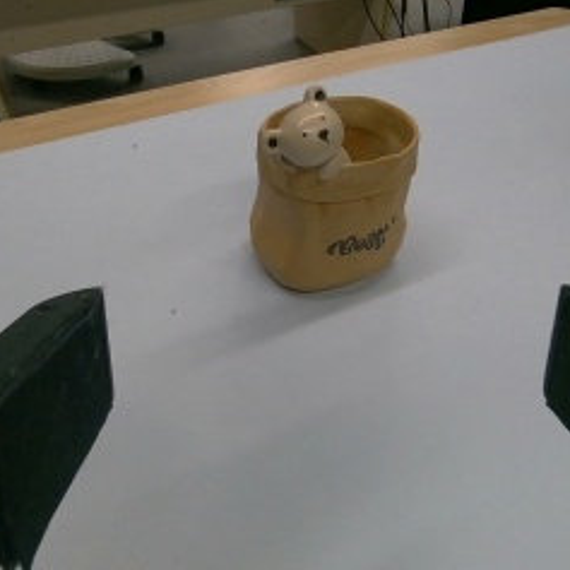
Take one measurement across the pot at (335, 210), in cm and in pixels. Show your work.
True size ≈ 10.5 cm
Opposite edges: (312, 292), (347, 97)
Apparent size = √((347 − 312)² + (292 − 97)²) = 198 px
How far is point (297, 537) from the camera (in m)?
0.191
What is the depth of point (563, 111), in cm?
42.5
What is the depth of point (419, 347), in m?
0.253
